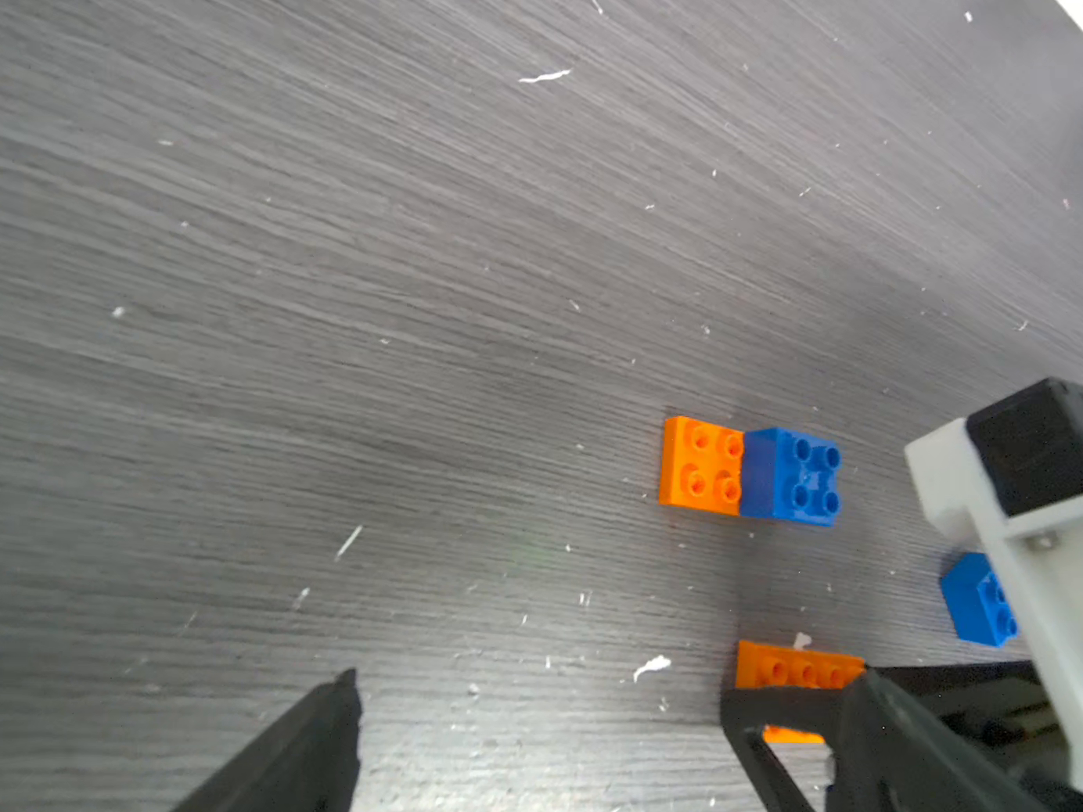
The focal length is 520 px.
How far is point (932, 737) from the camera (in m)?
0.076
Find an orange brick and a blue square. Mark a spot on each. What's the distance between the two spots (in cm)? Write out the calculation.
Orange brick: at (701, 449), depth: about 20.0 cm
Blue square: at (790, 462), depth: about 19.7 cm
Gap across the image: about 3.3 cm
Depth gap = 20.0 - 19.7 = 0.3 cm
Total distance = sqrt(gap across the image^2 + depth gap^2) = sqrt(3.3^2 + 0.3^2) = 3.3 cm
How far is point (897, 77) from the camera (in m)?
0.327
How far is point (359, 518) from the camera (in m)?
0.157
